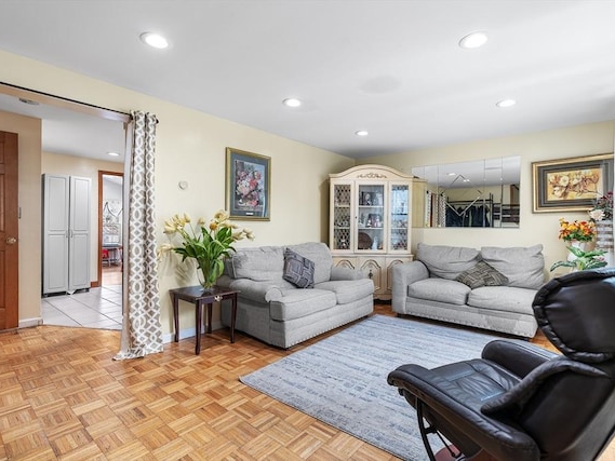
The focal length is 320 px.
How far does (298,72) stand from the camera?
2.47m

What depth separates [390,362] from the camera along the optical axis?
2674 millimetres

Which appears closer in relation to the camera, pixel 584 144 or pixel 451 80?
pixel 451 80

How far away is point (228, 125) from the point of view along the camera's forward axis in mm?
3659

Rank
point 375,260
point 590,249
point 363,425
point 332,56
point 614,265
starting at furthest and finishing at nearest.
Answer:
point 375,260 > point 590,249 > point 614,265 > point 332,56 > point 363,425

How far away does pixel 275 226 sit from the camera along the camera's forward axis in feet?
14.0

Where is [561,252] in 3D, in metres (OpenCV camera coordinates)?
(2.96, 0.25, 3.68)

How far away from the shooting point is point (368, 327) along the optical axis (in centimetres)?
358

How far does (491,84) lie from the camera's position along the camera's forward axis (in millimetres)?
2589

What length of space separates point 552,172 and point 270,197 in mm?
3397

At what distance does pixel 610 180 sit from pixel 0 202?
21.1 ft

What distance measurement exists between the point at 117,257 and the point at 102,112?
7.28 meters

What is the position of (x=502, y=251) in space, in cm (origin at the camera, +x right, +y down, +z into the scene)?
(234, 25, 380)

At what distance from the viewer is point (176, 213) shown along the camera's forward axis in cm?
321

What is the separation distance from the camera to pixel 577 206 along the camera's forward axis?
358 cm

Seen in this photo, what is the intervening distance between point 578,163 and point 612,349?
3.70 metres

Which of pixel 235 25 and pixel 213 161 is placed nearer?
pixel 235 25

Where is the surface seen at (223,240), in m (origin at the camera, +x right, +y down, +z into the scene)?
(-0.82, 0.09, 3.15)

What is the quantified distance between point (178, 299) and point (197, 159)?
1.43 m

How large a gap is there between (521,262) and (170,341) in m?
3.87

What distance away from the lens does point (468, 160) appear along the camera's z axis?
4327 mm

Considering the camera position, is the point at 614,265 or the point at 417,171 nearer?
the point at 614,265

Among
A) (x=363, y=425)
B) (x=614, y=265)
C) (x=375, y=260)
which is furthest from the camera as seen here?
(x=375, y=260)
